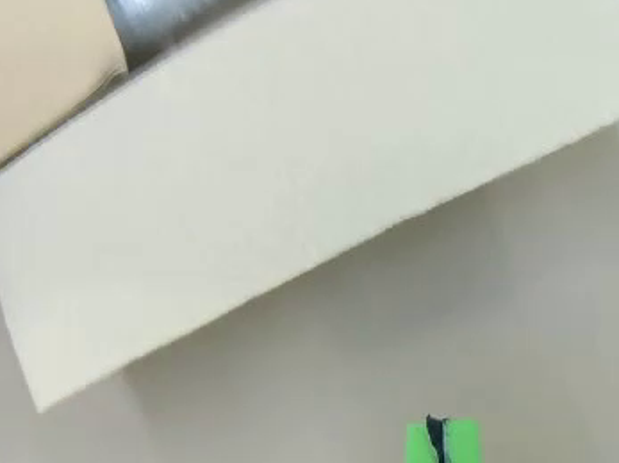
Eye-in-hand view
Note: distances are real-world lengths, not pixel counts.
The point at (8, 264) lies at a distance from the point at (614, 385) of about 36 centimetres.
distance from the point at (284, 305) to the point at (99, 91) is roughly 17 centimetres
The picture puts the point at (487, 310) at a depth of 38 centimetres.
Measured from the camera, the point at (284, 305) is 40 centimetres away.
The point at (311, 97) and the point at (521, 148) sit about 10 centimetres from each other.
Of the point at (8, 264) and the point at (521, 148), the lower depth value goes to the point at (521, 148).
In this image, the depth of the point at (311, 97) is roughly 28 centimetres.
